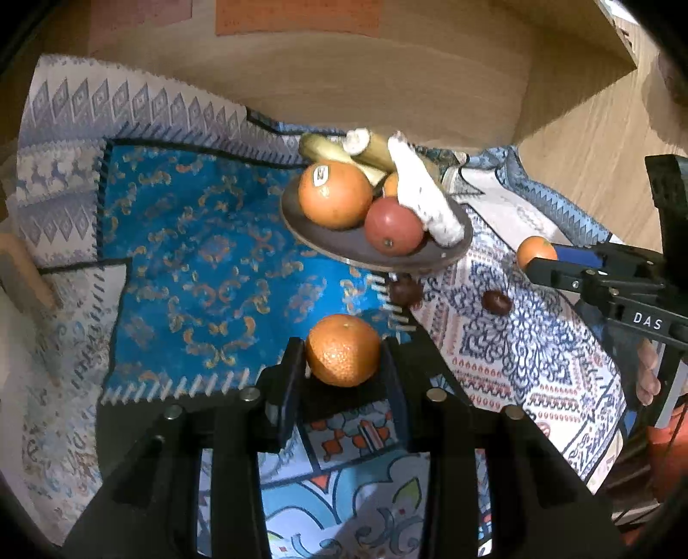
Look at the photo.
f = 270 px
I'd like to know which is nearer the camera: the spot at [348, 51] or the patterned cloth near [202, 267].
The patterned cloth near [202, 267].
